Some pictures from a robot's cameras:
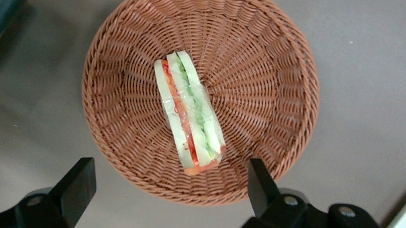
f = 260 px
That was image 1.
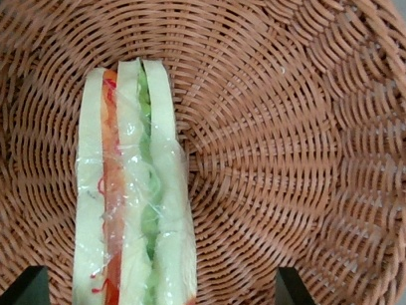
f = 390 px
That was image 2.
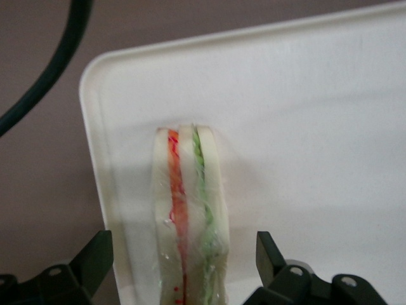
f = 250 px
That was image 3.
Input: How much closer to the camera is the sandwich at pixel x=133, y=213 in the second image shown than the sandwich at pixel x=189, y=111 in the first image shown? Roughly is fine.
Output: 5 inches.
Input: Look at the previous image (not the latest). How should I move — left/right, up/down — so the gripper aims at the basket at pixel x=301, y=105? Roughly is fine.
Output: Right by 3 inches / up by 3 inches.
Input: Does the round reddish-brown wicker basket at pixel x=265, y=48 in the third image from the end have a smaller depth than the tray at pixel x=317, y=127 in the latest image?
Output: No.
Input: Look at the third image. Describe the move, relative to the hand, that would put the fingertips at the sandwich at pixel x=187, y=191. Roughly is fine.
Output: Right by 0 inches / up by 1 inch / forward by 0 inches.
